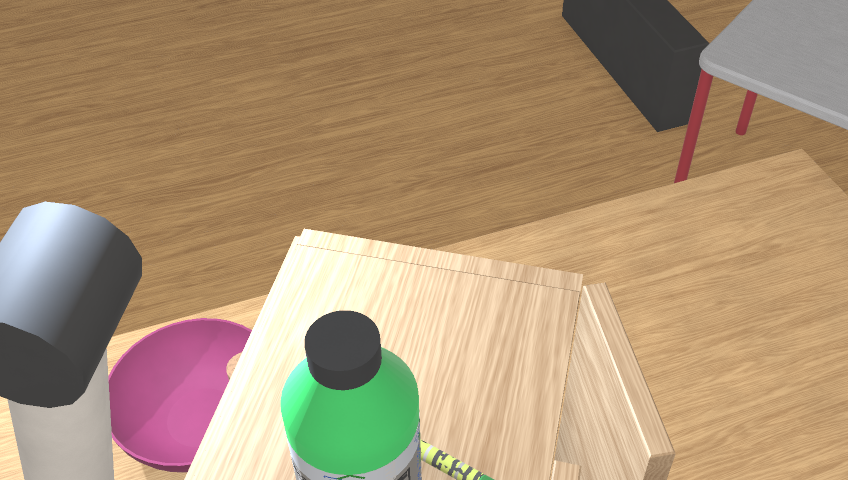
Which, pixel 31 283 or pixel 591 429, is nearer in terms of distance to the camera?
pixel 31 283

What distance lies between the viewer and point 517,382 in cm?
51.5

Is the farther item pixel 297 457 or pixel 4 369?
pixel 4 369

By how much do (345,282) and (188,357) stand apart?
0.58 meters

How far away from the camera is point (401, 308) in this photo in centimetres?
55.2

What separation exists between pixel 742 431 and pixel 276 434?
70.3 cm

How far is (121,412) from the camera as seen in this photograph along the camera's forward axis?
1031mm

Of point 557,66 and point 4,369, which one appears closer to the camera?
point 4,369

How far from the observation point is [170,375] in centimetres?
108.6

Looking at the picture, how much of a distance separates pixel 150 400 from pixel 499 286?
63.5cm

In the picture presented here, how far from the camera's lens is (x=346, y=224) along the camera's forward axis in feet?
7.65

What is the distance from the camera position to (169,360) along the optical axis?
108.8 centimetres

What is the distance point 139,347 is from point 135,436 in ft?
0.33

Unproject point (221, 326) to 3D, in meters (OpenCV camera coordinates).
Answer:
(-0.233, 0.100, 1.083)

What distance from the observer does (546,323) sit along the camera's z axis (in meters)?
0.54

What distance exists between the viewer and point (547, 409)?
0.50 m

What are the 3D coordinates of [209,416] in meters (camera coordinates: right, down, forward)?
(-0.242, 0.199, 1.059)
